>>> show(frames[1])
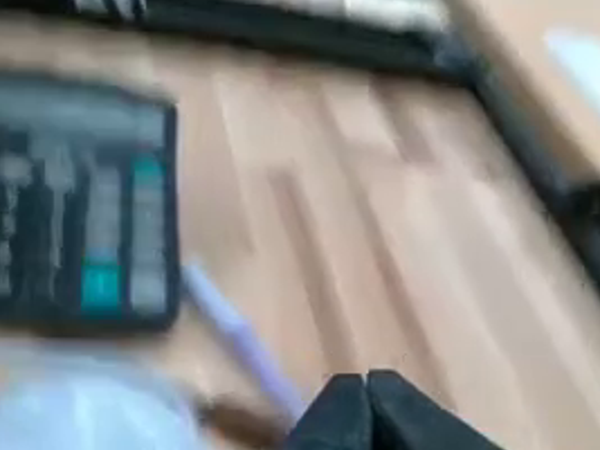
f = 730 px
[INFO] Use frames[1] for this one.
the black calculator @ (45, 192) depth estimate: 362 mm.
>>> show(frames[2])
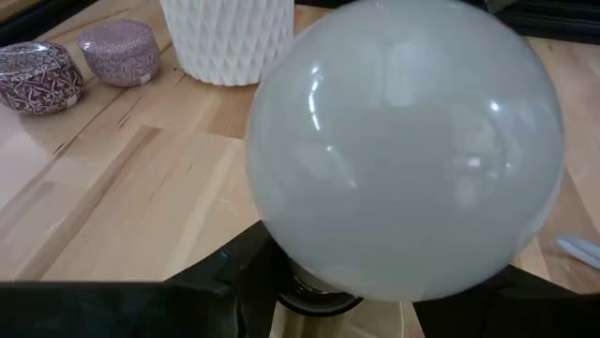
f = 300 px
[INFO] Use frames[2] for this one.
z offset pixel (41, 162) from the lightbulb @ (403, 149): 170 mm.
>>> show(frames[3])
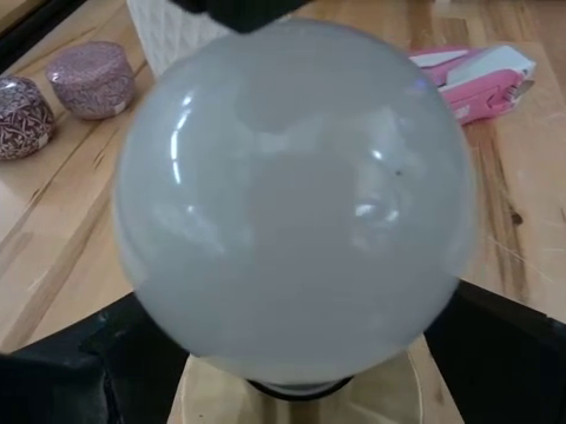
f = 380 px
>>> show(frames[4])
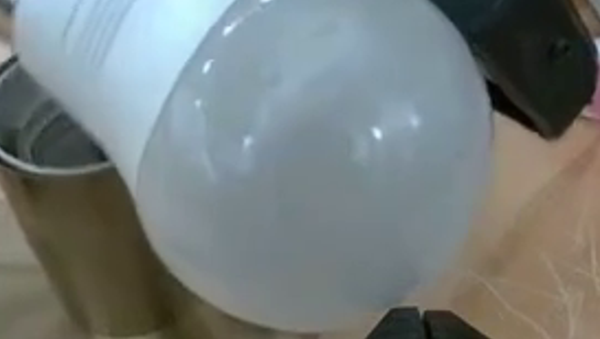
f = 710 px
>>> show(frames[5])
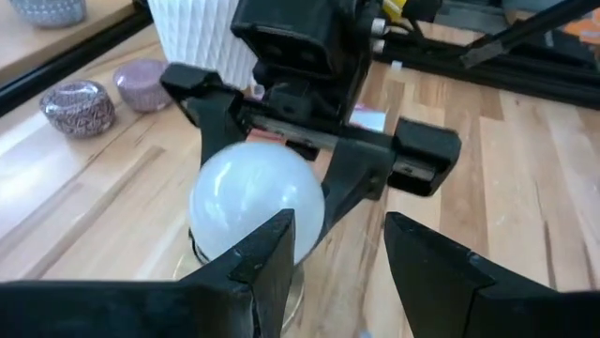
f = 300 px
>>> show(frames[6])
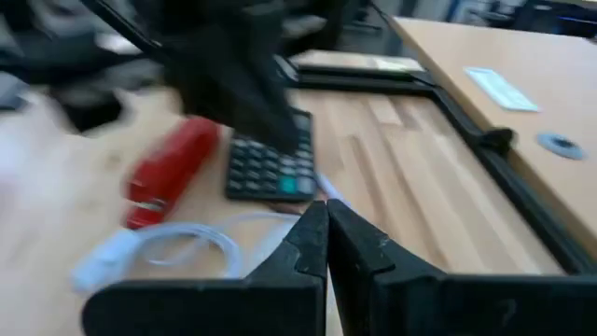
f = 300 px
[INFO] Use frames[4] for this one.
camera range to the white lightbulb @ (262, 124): 100 mm.
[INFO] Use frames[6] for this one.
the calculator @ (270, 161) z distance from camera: 394 mm.
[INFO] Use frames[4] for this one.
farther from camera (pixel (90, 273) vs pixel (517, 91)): Pixel (90, 273).
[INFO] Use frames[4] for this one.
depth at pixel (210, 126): 101 mm.
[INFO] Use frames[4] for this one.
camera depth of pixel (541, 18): 124 mm.
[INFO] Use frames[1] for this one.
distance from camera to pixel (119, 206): 370 mm.
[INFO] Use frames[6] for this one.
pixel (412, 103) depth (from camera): 600 mm.
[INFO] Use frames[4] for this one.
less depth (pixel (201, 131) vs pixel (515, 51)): Pixel (201, 131).
